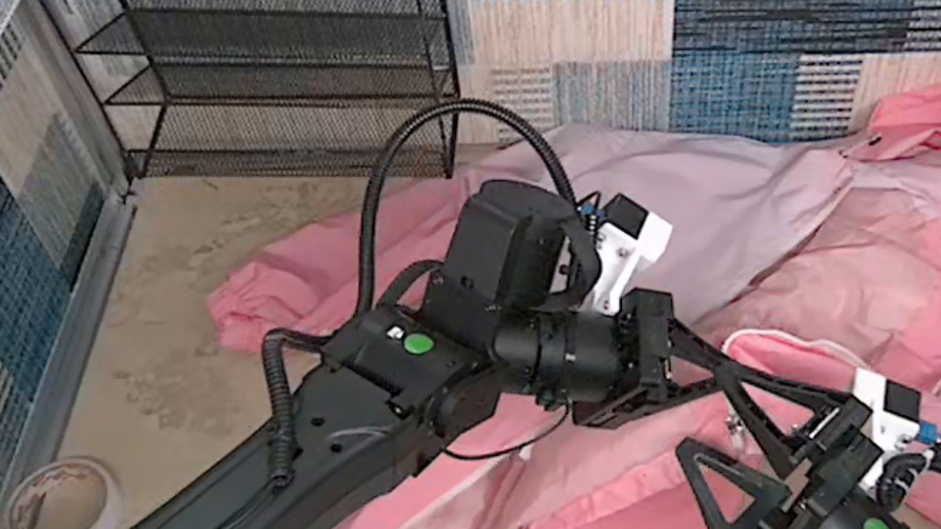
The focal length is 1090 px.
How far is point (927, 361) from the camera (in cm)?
101.2
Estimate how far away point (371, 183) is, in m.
0.71
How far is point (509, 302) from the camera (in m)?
0.62
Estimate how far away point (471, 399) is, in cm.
58.5
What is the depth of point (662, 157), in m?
1.16
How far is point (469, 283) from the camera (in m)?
0.61
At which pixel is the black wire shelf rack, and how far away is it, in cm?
(230, 10), 111.9 cm
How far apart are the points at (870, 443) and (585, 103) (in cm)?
67.6
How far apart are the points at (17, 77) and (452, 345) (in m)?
0.73
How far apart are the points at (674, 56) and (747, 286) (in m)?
0.28
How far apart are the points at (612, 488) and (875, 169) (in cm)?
50.2
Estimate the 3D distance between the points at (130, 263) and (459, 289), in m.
0.67
